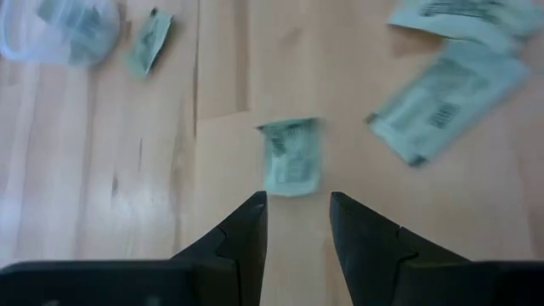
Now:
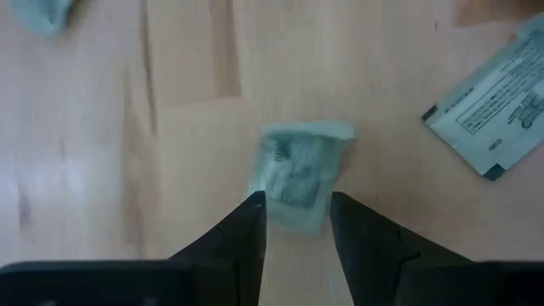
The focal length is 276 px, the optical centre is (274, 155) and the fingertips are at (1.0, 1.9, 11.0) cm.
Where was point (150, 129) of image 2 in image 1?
[192, 134]
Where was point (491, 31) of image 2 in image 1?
[416, 61]
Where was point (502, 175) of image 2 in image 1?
[423, 163]
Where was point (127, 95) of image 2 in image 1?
[181, 112]
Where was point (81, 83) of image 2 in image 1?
[156, 106]
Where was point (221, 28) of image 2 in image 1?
[241, 64]
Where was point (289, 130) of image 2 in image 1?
[280, 121]
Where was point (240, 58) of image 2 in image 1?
[251, 82]
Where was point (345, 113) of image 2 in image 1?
[316, 115]
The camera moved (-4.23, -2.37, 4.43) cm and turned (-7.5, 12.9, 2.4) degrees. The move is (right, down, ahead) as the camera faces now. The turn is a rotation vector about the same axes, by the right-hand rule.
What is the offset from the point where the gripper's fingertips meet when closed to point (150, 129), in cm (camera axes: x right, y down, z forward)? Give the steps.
In image 1: (192, 134)
Lens distortion: small
Corrected for the turn = (192, 134) rotated by (7.5, -12.9, -2.4) degrees = (114, 98)
Shift in x = 114 − 150 = -36 px
Pixels from centre = 114 − 274 = -160 px
Depth = (focal length × move right − pixels from centre × move ahead) ÷ shift = (276 × (-4.23) − (-160) × 4.43) ÷ (-36) = (-1167.48 − (-708.8)) ÷ (-36) = -458.68 ÷ (-36) = 12.7 cm
Right of the camera = (x − centre x) × depth ÷ focal length = (150 − 274) × 12.7 ÷ 276 = -5.7 cm
Down from the camera = (y − centre y) × depth ÷ focal length = (129 − 155) × 12.7 ÷ 276 = -1.2 cm
Offset = (right, down, depth) − fingertips = (-5.7, -1.2, 12.7) − (1.0, 1.9, 11.0) = (-6.7, -3.1, 1.7) cm
Between the fingers? no
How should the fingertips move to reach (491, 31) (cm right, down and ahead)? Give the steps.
In image 1: (416, 61)
Lens distortion: small
Corrected for the turn = (416, 61) rotated by (7.5, -12.9, -2.4) degrees = (345, 24)
Shift in x = 345 − 491 = -146 px
Pixels from centre = 345 − 274 = 71 px
Depth = (focal length × move right − pixels from centre × move ahead) ÷ shift = (276 × (-4.23) − 71 × 4.43) ÷ (-146) = (-1167.48 − 314.53) ÷ (-146) = -1482.01 ÷ (-146) = 10.2 cm
Right of the camera ≈ 8.2 cm
Down from the camera ≈ -4.6 cm
Offset = (right, down, depth) − fingertips = (8.2, -4.6, 10.2) − (1.0, 1.9, 11.0) = (7.2, -6.5, -0.8) cm
Between the fingers? no
